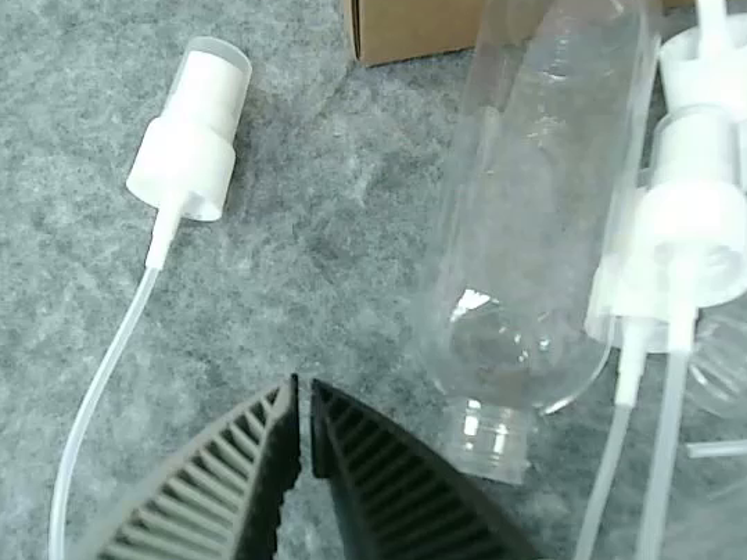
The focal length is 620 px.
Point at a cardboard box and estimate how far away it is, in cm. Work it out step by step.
Location: (395, 25)
Opposite edges: (347, 27), (477, 27)
Apparent size = 477 - 347 = 130 px
True size ~ 3.3 cm
Distance from the camera = focal length * true size / apparent size = 620 * 3.3 / 130 = 15.7 cm
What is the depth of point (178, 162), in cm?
14.2
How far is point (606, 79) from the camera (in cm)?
13.8
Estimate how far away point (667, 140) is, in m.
0.132
